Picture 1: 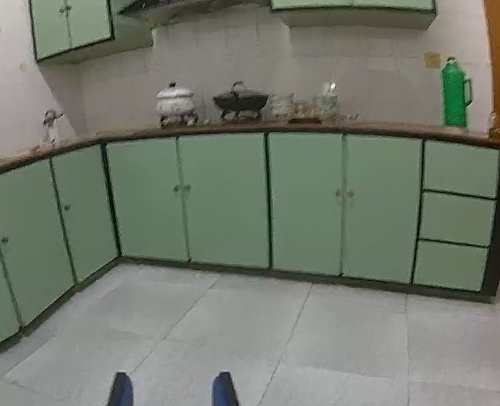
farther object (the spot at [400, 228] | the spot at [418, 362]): the spot at [400, 228]
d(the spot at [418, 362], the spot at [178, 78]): 2.10 m
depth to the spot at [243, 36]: 2.31 m
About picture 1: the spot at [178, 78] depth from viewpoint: 2.50 m
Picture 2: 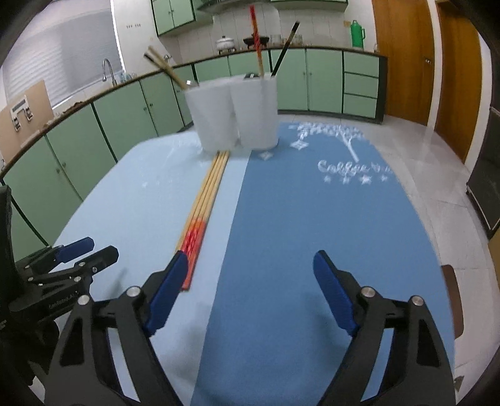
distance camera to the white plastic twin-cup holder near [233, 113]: 0.28 m
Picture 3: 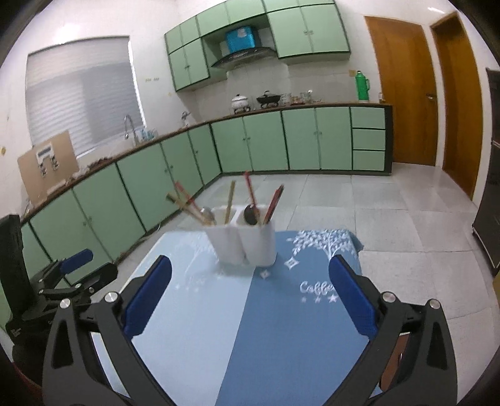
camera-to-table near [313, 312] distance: 0.29 m
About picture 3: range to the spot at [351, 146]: 1.73 m
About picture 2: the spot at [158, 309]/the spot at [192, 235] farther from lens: the spot at [192, 235]
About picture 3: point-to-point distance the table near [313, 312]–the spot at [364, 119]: 1.90 m
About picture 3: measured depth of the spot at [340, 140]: 1.75 m
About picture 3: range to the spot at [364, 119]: 1.52 m
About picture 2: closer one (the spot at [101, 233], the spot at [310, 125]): the spot at [101, 233]
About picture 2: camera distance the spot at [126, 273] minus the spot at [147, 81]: -1.10 m
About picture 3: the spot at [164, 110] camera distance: 2.18 m
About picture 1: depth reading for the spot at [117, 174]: 2.19 m
